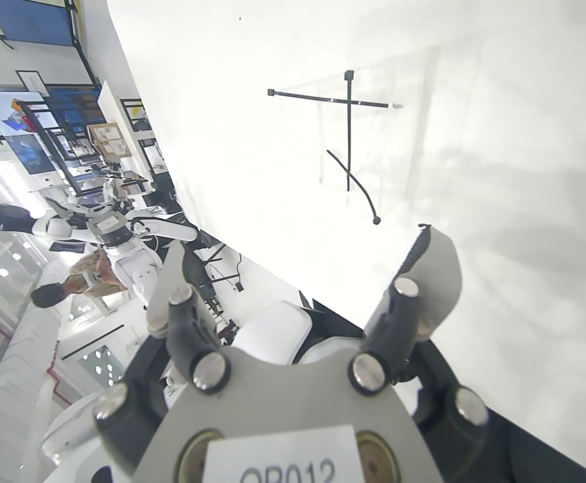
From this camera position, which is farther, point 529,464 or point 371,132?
point 529,464

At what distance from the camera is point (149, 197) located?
2534mm

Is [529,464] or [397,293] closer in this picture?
[397,293]

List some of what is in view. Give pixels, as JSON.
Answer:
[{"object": "curved tie", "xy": [339, 161]}]

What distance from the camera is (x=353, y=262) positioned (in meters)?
0.234

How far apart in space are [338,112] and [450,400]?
194 millimetres

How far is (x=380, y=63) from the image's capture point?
14.4 cm

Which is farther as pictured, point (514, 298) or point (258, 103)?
point (258, 103)

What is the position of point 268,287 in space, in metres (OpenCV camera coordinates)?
(-0.302, 0.646, 2.322)

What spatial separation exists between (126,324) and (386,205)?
619.7 centimetres

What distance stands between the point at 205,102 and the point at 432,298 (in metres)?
0.403

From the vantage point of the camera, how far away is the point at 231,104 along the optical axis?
0.288 m

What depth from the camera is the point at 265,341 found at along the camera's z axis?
514 mm

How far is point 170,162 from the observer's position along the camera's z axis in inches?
23.77

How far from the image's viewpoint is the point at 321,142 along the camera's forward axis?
20.4 centimetres

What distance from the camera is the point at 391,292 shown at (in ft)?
0.256

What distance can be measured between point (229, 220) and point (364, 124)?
35.6 centimetres

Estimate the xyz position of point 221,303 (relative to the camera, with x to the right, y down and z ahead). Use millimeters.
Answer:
(-1637, 1632, 4511)
